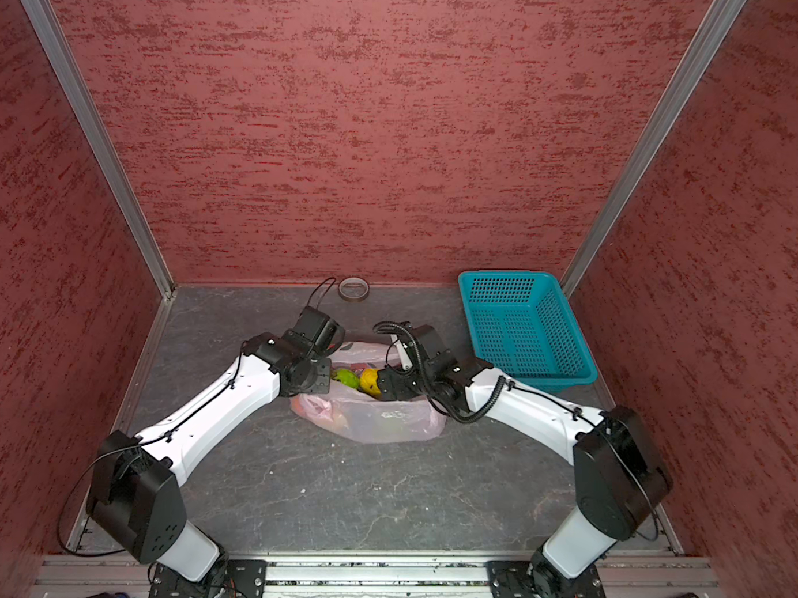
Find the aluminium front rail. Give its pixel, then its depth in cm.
(327, 582), 76.5 cm
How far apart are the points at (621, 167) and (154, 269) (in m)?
1.239
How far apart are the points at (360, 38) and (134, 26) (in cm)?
41.4
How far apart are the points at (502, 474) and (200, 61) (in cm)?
103.6
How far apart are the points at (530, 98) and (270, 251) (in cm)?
72.1
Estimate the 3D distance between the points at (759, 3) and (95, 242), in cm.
131.8
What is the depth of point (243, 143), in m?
0.933
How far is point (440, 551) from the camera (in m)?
0.799
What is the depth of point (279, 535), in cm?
80.7
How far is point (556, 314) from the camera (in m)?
1.084
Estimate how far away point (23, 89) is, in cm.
72.5
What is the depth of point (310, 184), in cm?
100.5
